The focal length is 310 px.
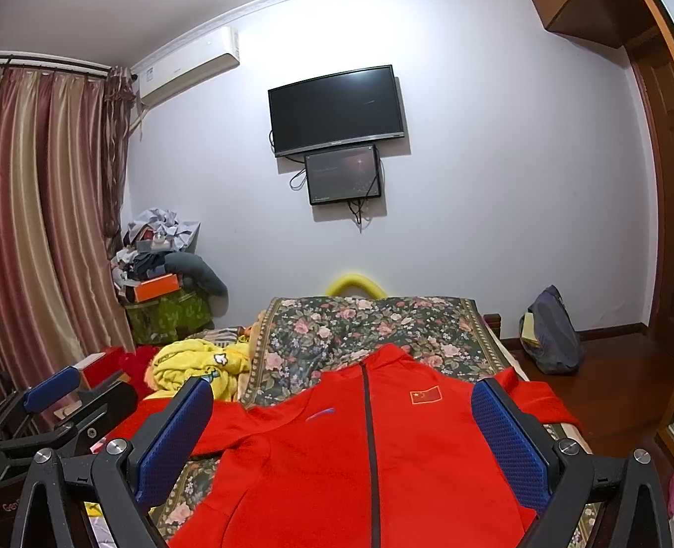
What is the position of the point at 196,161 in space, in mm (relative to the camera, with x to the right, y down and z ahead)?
(-946, -775, 1811)

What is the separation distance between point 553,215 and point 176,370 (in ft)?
6.201

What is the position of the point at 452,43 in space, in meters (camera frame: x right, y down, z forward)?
(0.657, -1.351, 1.305)

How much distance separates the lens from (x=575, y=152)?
1.273 m

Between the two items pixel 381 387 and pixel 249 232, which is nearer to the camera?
pixel 381 387

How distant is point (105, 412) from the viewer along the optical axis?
0.098 m

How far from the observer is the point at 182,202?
6.242 feet

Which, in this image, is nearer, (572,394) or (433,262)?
(572,394)

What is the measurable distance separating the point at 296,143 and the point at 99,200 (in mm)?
1459

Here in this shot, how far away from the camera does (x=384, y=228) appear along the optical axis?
64.85 inches

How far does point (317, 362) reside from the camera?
83.3 centimetres

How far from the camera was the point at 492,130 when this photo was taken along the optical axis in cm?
138.5

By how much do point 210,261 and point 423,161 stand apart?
1478 mm

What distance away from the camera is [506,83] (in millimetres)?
1292

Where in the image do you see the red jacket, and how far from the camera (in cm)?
(349, 474), 35.6 cm

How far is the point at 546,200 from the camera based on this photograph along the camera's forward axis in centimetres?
139.0

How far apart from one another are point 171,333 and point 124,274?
594mm

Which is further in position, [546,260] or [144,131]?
[144,131]
